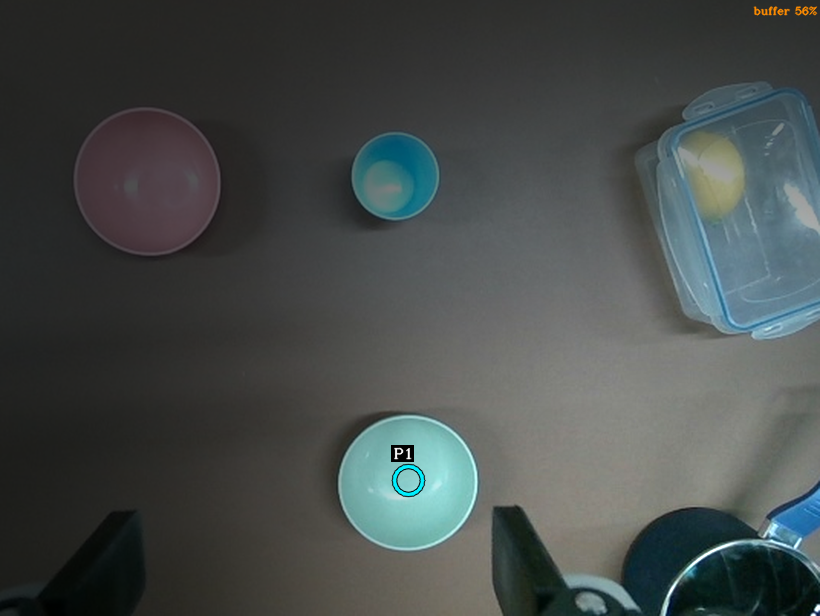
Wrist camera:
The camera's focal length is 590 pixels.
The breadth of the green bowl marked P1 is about 0.138 m.
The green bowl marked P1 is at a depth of 0.617 m.
